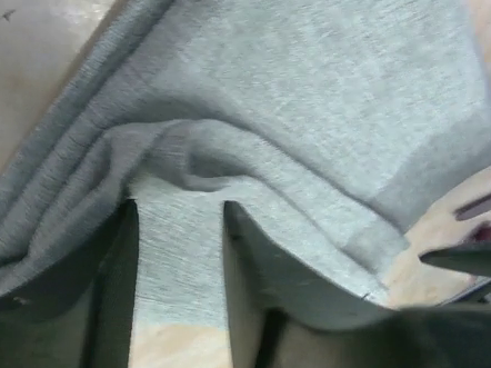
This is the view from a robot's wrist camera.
Is the gripper currently to the right of the grey-green cloth seen at (279, 90), so that it must move left?
Nope.

From this vantage point, how far off is the grey-green cloth seen at (279, 90)? No need to be exact. Tell me briefly.
About 17 centimeters from the camera.

